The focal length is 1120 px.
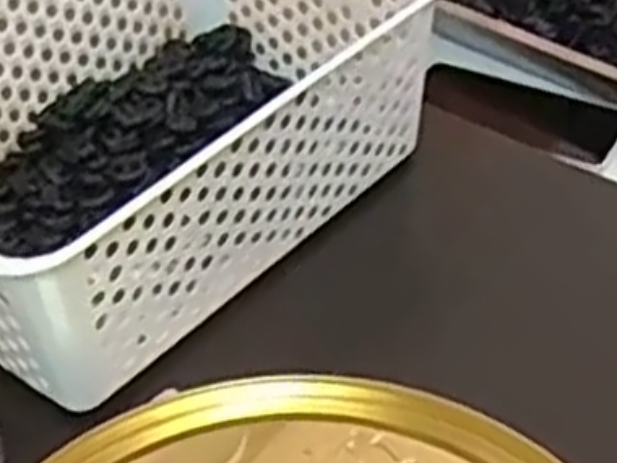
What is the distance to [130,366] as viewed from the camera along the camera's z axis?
537 mm

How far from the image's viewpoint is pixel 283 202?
1.882 ft

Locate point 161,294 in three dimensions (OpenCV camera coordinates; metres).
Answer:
(-0.071, 0.031, 0.537)

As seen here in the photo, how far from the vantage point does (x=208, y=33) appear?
736mm

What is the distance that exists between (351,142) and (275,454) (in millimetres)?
183

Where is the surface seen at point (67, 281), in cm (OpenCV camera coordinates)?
(-10.2, 2.1, 46.7)

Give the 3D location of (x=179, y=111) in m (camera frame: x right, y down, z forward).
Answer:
(-0.077, -0.071, 0.667)

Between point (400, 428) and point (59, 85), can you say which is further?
point (59, 85)

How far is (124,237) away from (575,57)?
1.591ft

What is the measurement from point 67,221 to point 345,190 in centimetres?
15.5

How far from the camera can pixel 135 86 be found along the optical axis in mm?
677

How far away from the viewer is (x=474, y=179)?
0.677 meters

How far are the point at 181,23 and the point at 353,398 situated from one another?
320 mm

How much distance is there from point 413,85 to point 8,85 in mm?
231

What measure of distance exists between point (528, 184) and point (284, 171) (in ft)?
0.574

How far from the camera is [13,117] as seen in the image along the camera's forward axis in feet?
2.140

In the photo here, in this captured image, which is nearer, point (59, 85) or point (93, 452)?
point (93, 452)

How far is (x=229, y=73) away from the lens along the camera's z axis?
70.1 centimetres

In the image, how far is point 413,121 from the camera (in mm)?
648

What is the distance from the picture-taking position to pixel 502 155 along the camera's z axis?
0.662 m
